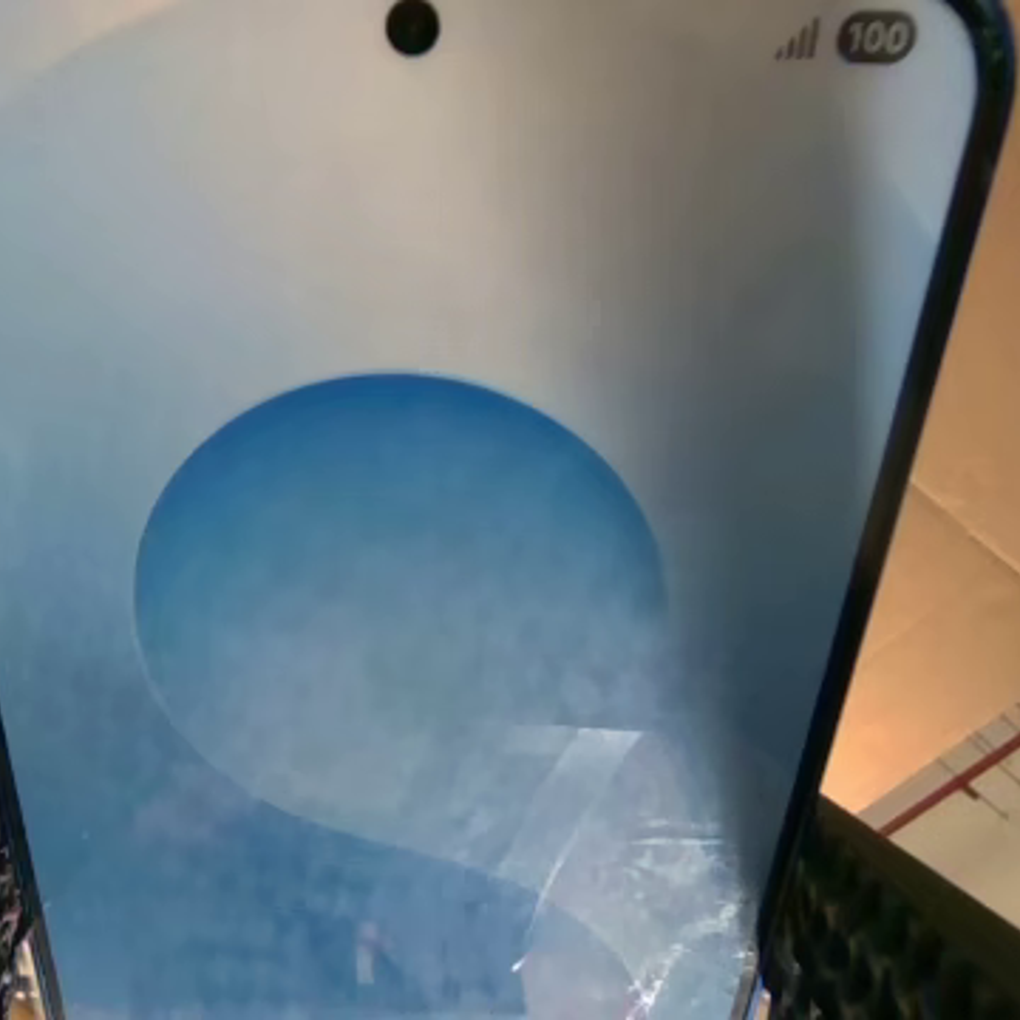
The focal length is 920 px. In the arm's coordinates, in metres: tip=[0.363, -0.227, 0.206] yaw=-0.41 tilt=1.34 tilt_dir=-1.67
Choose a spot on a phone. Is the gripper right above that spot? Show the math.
Phone: at (426, 298)
Going straight down, the gripper lands at: (394, 836)
Offset right in the picture ~ 0.042 m
Offset up in the picture ~ 0.024 m
Picture right, in the arm's axes = (cos(yaw), sin(yaw)) = (cos(-0.41), sin(-0.41)) = (0.917, -0.399)
Picture up, in the arm's axes = (-sin(yaw), cos(yaw)) = (0.399, 0.917)
Move = offset right * picture right + offset up * picture up = 0.042 * (0.917, -0.399) + 0.024 * (0.399, 0.917) = (0.048, 0.005) m
New position = tip + move = (0.363, -0.227) + (0.048, 0.005) = (0.411, -0.222) m
Length of the move = sqrt(0.048**2 + 0.005**2) = 0.048 m
Lined up (within 0.02 m)? 0.048 >= 0.02, so no
